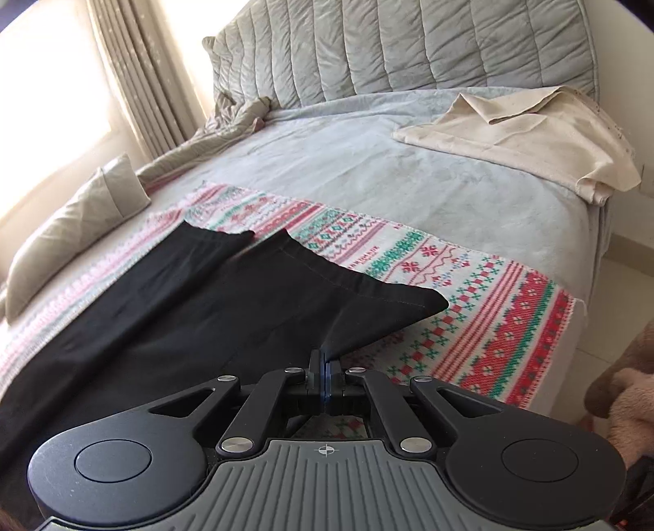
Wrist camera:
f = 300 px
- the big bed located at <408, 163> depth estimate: 41 centimetres
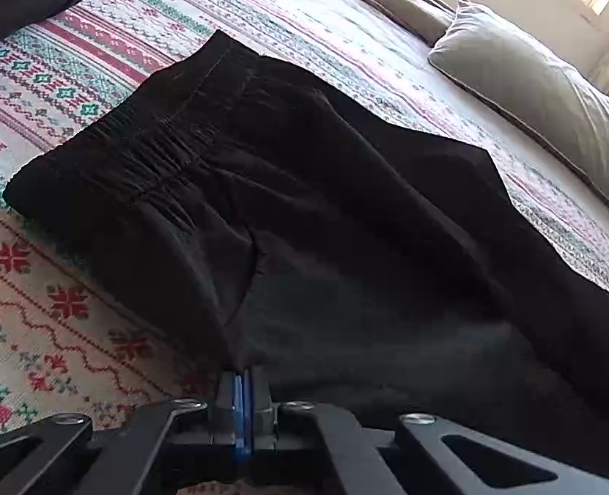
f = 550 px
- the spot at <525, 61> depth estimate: 92 centimetres
